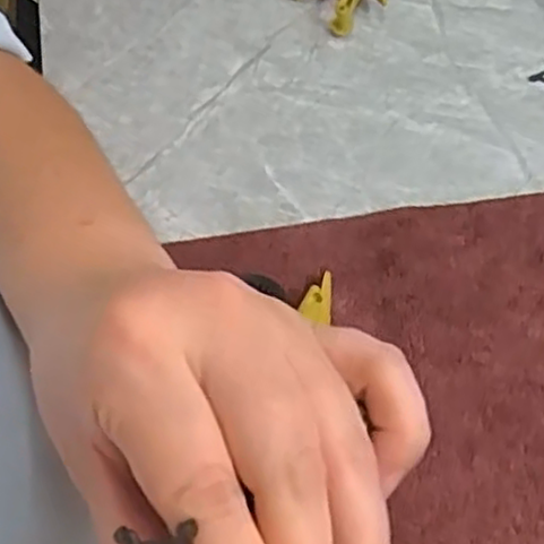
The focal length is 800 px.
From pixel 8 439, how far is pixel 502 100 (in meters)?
0.34

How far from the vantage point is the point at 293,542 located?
7.13 inches

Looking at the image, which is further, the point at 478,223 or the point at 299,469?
the point at 478,223

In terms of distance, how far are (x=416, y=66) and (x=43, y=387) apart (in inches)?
13.74

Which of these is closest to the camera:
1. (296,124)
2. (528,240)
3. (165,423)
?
(165,423)

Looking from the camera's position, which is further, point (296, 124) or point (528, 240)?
point (296, 124)

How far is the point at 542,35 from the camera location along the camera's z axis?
48.8 cm

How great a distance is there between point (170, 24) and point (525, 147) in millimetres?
233

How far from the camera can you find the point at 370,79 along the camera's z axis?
0.48 meters

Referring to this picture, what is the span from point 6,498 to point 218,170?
23.5 centimetres

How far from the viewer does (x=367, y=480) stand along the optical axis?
19.3 centimetres

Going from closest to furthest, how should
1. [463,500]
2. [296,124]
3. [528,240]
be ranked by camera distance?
[463,500], [528,240], [296,124]

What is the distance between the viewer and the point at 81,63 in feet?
1.62

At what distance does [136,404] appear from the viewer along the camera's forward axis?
0.596 feet

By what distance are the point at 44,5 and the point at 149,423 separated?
41.4 centimetres

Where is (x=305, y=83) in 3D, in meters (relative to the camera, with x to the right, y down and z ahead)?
(0.021, -0.115, 0.477)

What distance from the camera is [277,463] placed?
7.18 inches

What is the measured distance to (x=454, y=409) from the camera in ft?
1.22

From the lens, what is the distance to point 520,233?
1.358 ft

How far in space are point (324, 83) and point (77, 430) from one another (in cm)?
32.4

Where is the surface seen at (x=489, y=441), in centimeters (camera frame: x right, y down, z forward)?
(9.7, 7.5, 36.5)

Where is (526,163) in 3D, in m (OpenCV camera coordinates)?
(0.144, -0.062, 0.445)

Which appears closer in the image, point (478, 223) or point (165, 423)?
point (165, 423)
